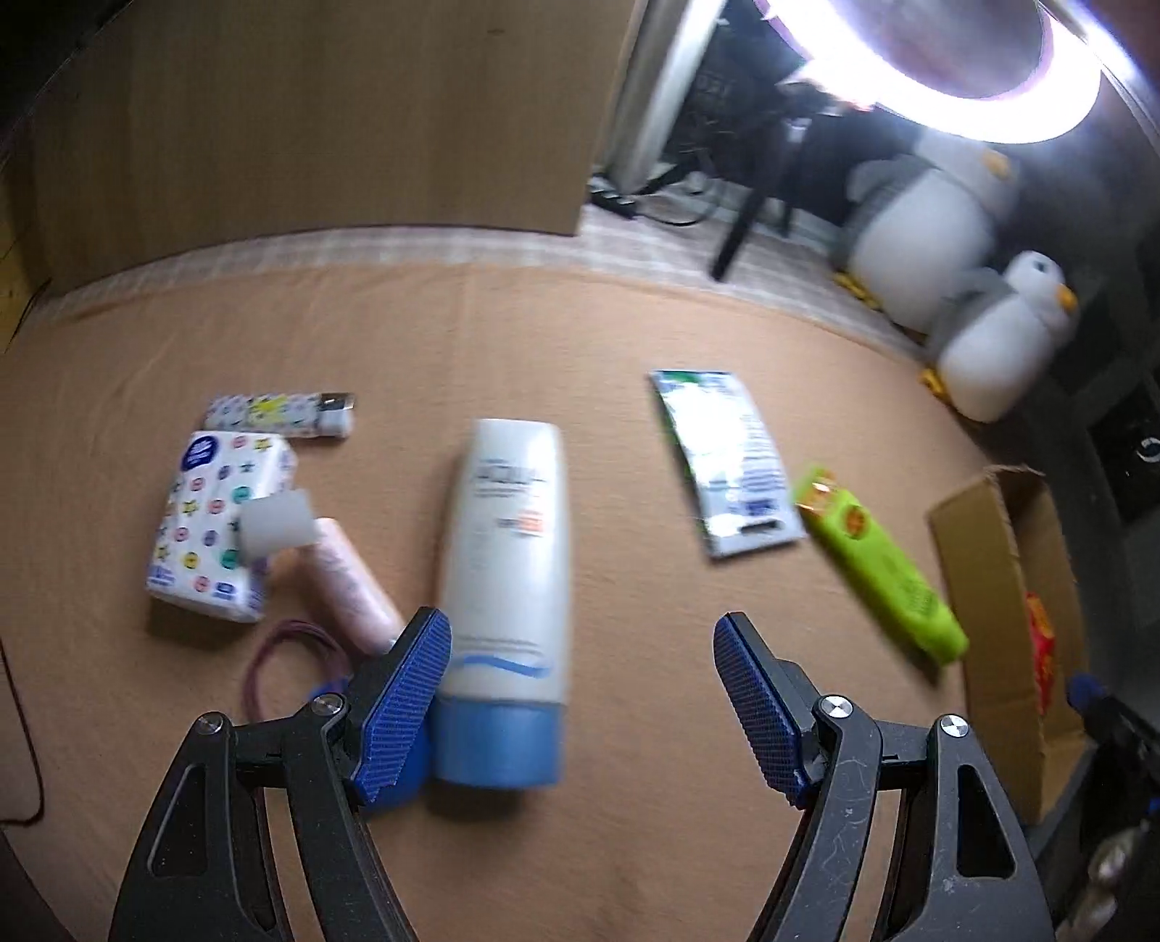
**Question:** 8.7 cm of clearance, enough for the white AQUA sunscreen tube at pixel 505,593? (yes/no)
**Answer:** Yes

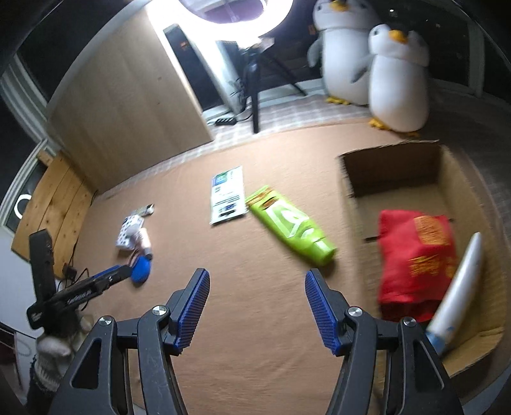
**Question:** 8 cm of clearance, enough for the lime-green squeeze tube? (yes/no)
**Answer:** Yes

